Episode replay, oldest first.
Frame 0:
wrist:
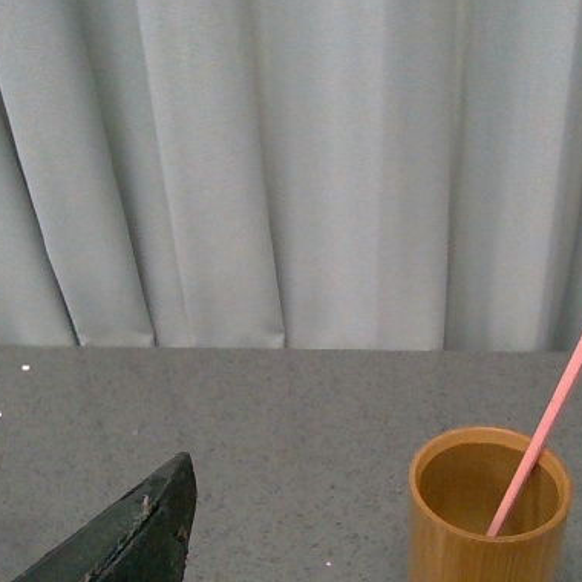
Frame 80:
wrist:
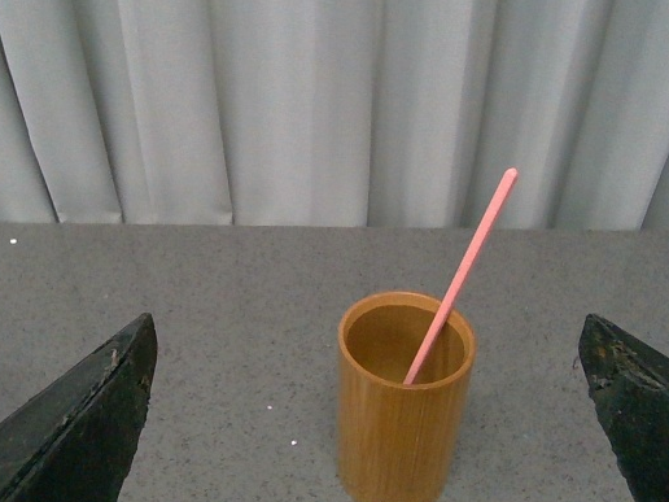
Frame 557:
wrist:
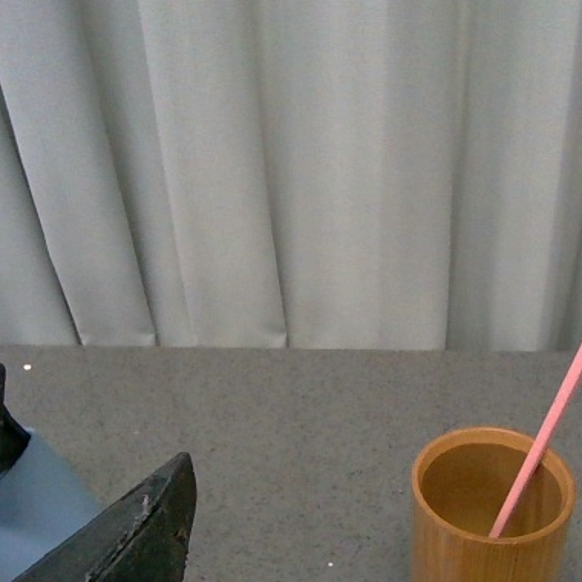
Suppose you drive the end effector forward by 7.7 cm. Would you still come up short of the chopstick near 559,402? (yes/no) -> Yes.
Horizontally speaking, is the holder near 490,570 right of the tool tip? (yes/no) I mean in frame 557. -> Yes.
